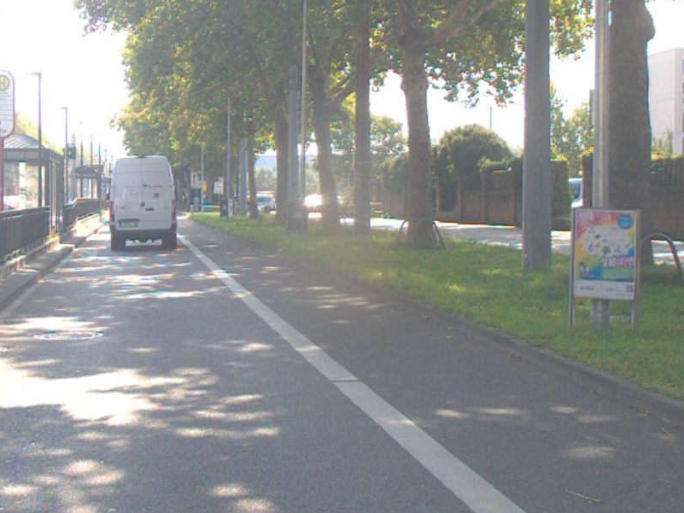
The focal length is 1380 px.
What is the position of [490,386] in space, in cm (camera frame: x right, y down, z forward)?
(118, 98, 1128)

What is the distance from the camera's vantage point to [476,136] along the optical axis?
2611 inches

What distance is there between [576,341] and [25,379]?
5079 mm

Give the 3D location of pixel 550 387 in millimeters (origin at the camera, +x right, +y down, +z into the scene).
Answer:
(1637, 988, 11272)

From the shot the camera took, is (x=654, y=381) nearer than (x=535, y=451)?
No

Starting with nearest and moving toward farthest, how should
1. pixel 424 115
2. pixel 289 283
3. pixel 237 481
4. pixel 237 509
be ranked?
pixel 237 509 < pixel 237 481 < pixel 289 283 < pixel 424 115

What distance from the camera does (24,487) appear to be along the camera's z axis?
24.0ft

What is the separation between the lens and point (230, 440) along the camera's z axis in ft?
28.9

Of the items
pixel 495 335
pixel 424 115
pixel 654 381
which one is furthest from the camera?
pixel 424 115

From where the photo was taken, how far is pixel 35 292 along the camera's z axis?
22.6 metres

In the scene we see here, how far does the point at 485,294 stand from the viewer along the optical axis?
62.4 feet

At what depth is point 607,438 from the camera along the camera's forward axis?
891 centimetres

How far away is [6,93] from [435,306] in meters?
14.6

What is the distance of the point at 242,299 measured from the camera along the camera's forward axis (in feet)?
66.1

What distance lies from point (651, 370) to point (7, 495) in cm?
574

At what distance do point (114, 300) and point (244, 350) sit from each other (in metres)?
7.18

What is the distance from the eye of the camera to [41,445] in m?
8.74

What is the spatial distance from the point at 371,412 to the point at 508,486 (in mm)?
2390

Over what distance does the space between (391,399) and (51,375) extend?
3.47m

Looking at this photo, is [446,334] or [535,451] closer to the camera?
[535,451]

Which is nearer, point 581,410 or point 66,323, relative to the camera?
point 581,410

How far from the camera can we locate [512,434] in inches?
360

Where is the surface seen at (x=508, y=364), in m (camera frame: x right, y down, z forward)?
(1.46, 0.91, 12.57)
